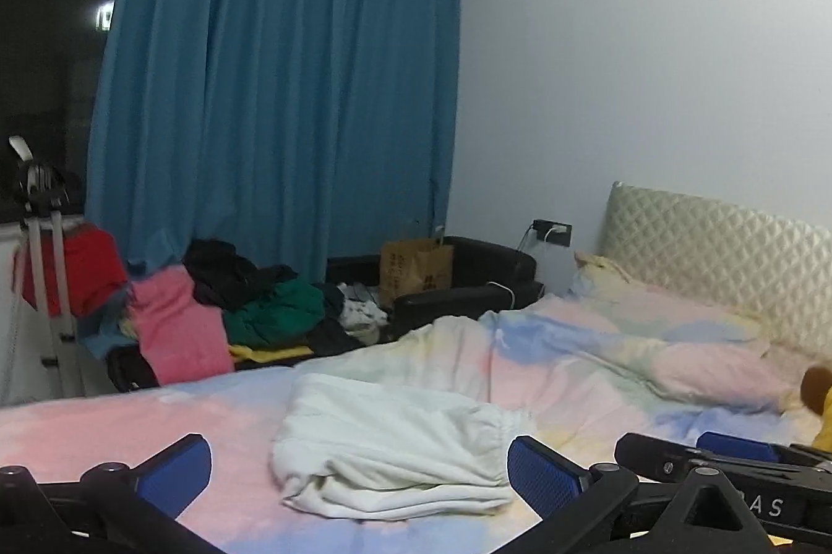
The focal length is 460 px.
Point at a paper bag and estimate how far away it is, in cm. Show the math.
Location: (415, 268)
Edges: (379, 274), (452, 269)
Apparent span = √((452 - 379)² + (274 - 269)²) = 73 px
Real span ≈ 34.0 cm
Depth = focal length · real span / apparent span = 460 · 34.0 / 73 = 214.2 cm
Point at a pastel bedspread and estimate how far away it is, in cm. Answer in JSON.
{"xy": [48, 442], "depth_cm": 60.0}
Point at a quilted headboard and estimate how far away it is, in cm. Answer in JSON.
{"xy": [727, 263], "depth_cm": 112.7}
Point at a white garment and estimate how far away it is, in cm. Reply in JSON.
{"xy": [393, 449], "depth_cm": 63.3}
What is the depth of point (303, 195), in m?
2.091
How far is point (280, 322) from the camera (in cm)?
153.6
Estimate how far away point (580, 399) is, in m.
0.858
